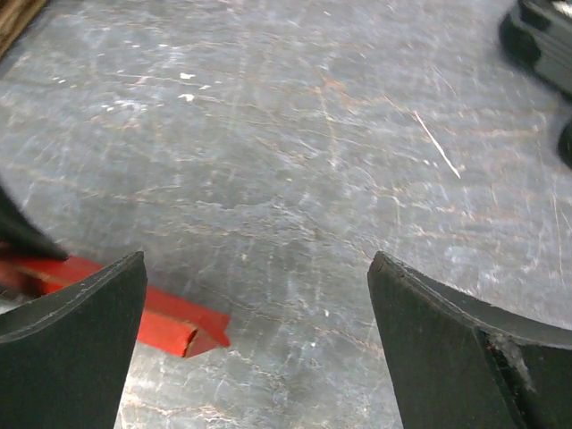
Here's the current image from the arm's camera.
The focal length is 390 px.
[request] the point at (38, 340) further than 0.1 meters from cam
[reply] no
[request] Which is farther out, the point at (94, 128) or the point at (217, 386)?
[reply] point at (94, 128)
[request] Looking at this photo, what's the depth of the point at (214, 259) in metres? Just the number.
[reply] 0.291
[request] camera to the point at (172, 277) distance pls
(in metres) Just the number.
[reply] 0.284
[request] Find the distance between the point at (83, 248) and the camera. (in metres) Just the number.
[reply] 0.290
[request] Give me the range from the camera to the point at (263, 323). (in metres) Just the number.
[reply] 0.275
